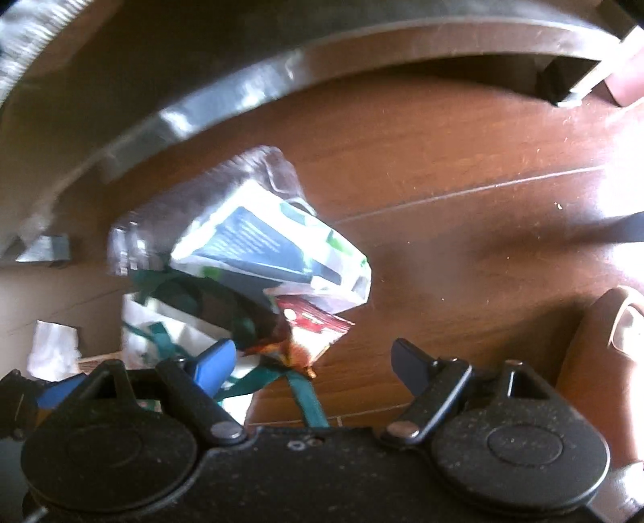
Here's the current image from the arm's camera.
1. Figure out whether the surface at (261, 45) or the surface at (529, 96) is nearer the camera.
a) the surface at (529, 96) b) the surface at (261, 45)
b) the surface at (261, 45)
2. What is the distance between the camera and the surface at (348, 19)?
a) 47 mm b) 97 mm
b) 97 mm
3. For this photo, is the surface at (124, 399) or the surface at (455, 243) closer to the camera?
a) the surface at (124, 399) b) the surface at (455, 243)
a) the surface at (124, 399)
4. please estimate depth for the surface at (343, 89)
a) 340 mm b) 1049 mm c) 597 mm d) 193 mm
d) 193 mm
